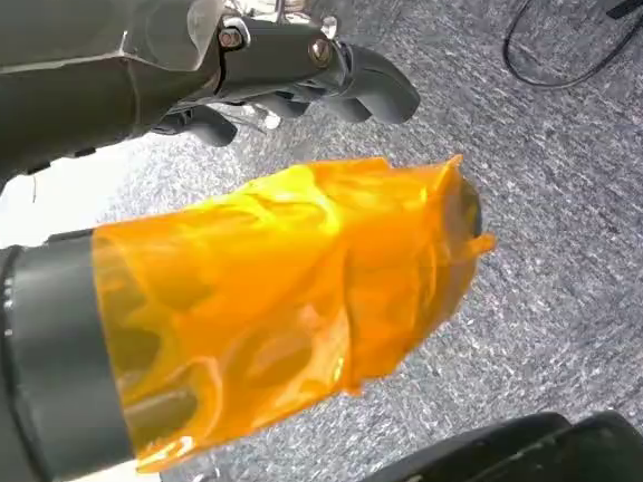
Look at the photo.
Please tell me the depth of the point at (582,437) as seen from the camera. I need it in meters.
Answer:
0.064 m
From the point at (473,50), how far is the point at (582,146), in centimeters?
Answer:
19.6 cm
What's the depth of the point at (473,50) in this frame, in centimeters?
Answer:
62.9 cm
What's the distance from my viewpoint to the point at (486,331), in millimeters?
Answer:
604 mm
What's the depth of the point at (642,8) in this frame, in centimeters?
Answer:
49.0 cm
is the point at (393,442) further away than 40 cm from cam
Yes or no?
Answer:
yes
